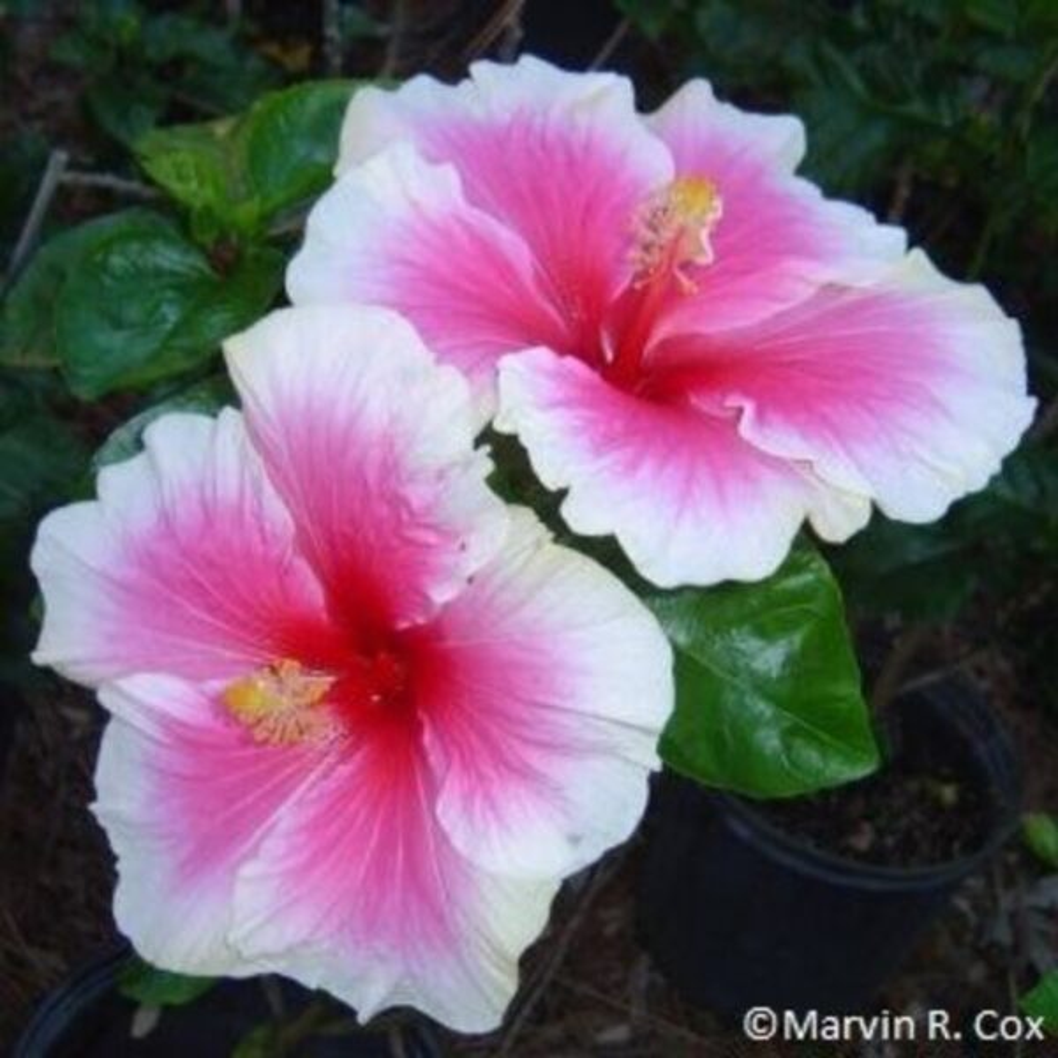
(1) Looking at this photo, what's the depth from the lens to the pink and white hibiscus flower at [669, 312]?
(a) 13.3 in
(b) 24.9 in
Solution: (b) 24.9 in
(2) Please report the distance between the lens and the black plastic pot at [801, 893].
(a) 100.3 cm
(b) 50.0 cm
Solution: (a) 100.3 cm
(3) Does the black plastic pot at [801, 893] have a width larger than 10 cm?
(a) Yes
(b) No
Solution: (a) Yes
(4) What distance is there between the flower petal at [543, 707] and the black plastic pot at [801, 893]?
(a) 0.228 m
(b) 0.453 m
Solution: (b) 0.453 m
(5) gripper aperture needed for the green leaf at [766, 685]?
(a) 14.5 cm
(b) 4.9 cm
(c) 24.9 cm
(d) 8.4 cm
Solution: (b) 4.9 cm
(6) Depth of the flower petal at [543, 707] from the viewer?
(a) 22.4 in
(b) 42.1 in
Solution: (a) 22.4 in
